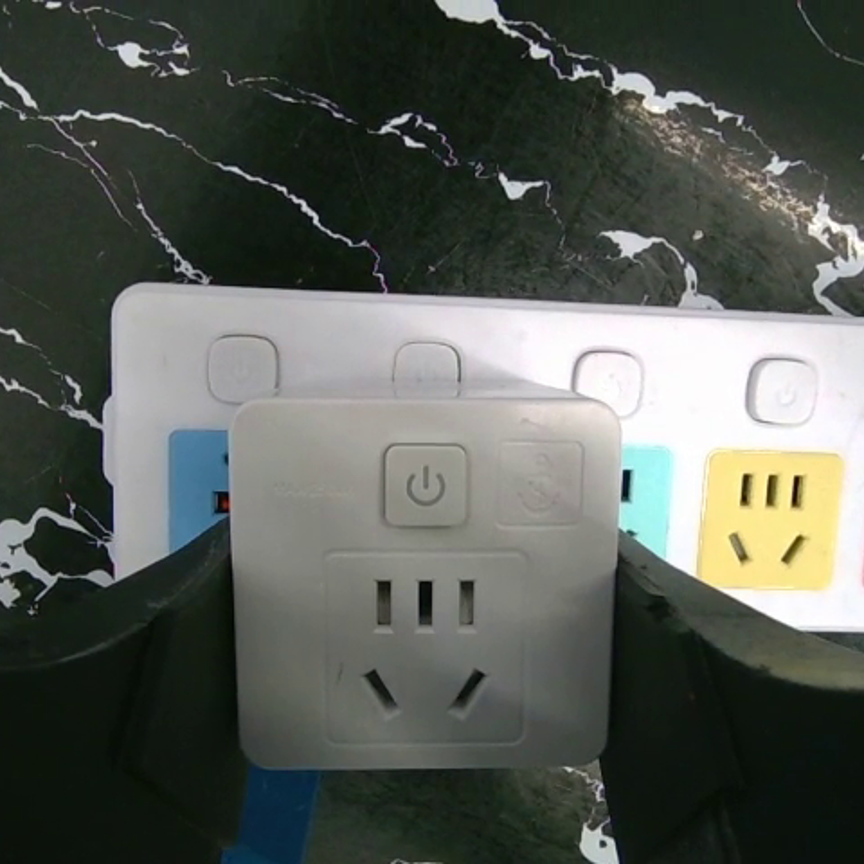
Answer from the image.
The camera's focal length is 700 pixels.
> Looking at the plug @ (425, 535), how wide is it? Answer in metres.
0.058 m.
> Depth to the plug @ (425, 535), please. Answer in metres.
0.107 m.
